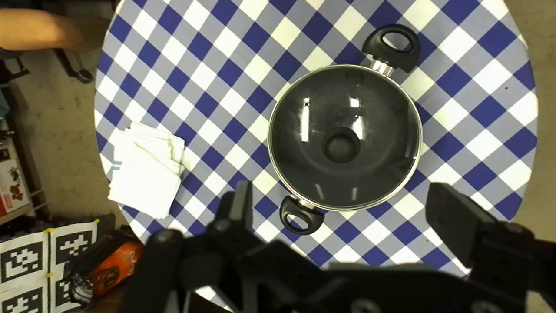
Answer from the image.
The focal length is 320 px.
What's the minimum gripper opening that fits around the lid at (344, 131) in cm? Approximately 25 centimeters.
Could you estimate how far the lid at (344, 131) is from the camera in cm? Approximately 48 centimeters.
